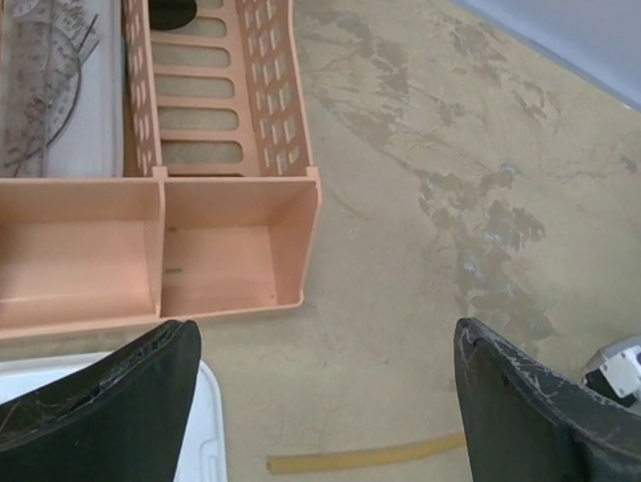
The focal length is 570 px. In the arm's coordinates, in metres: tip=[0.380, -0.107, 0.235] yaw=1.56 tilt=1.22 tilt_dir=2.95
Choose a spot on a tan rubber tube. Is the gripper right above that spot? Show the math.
Tan rubber tube: at (323, 462)
Spot straight below the gripper: (178, 392)
Error right in the picture ~ 0.094 m
Error up in the picture ~ -0.039 m
Picture right, in the arm's axes = (cos(yaw), sin(yaw)) = (cos(1.56), sin(1.56)) = (0.011, 1.000)
Picture up, in the arm's axes = (-sin(yaw), cos(yaw)) = (-1.000, 0.011)
Move = error right * picture right + error up * picture up = 0.094 * (0.011, 1.000) + (-0.039) * (-1.000, 0.011) = (0.040, 0.094) m
New position = tip + move = (0.380, -0.107) + (0.040, 0.094) = (0.420, -0.013) m
Distance to move = sqrt(0.040**2 + 0.094**2) = 0.102 m
Lined up (within 0.02 m)? 0.102 >= 0.02, so no
